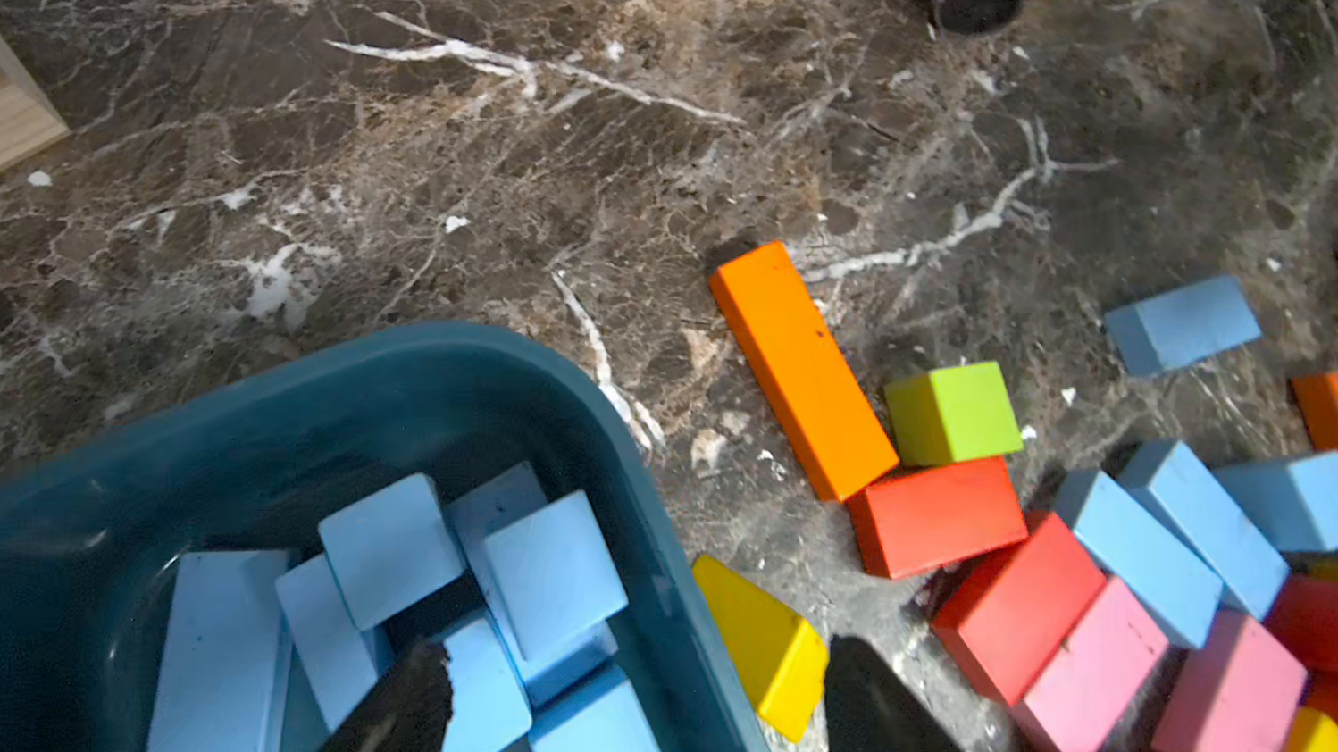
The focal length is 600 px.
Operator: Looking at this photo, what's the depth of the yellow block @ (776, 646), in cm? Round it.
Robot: 18 centimetres from the camera.
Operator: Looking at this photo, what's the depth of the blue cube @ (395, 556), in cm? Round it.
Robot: 16 centimetres from the camera.
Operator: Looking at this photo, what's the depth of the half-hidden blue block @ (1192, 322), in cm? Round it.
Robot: 26 centimetres from the camera.
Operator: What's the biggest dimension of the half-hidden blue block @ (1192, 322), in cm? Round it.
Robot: About 6 centimetres.
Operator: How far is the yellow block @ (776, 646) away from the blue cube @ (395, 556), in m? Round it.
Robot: Best guess: 0.11 metres.
